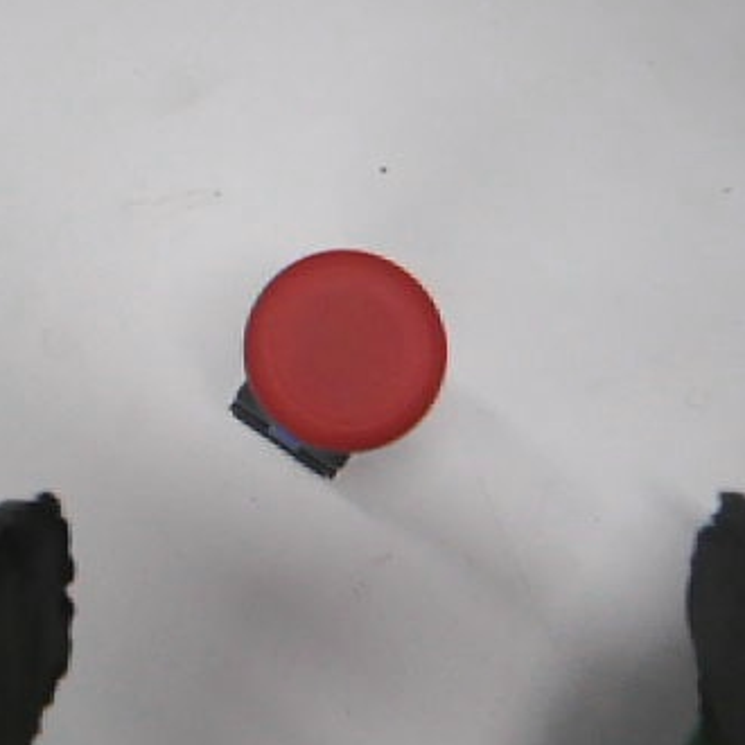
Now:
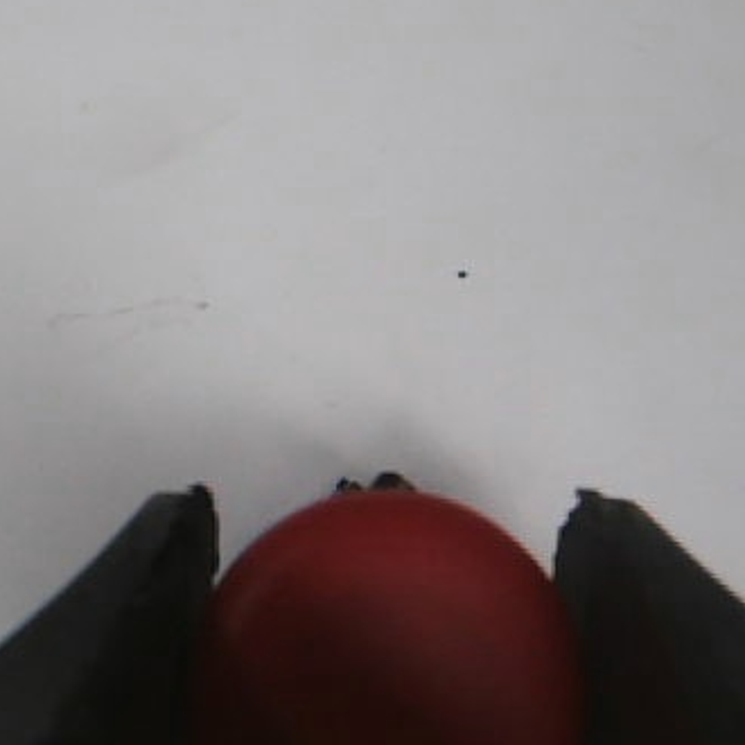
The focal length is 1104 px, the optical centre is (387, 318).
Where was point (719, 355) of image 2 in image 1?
[554, 216]
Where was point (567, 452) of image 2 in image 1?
[449, 274]
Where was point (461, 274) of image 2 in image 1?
[383, 169]
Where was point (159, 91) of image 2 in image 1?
[183, 61]
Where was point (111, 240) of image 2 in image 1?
[158, 155]
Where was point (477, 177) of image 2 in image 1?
[391, 107]
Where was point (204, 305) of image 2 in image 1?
[218, 194]
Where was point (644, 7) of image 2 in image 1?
out of view
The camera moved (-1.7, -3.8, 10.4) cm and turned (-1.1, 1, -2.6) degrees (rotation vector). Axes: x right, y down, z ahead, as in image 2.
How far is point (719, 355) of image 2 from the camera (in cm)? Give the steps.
In image 1: (554, 216)
Lens distortion: small
Without the rotation = (554, 216) rotated by (1.1, -1, 2.6) degrees = (540, 202)
Parallax in x = 540 − 719 = -179 px
Pixels from centre = 540 − 387 = 153 px
Depth = (focal length × move right − pixels from centre × move ahead) / parallax = (1104 × (-1.7) − 153 × 10.4) / (-179) = (-1876.8 − 1591.2) / (-179) = -3468 / (-179) = 19.4 cm
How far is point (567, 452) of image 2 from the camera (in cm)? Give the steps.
In image 1: (449, 274)
Lens distortion: small
Without the rotation = (449, 274) rotated by (1.1, -1, 2.6) degrees = (432, 255)
Parallax in y = 255 − 452 = -197 px
Pixels from centre = 255 − 318 = -63 px
Depth = (focal length × move down − pixels from centre × move ahead) / parallax = (1104 × (-3.8) − (-63) × 10.4) / (-197) = (-4195.2 − (-655.2)) / (-197) = -3540 / (-197) = 18.0 cm
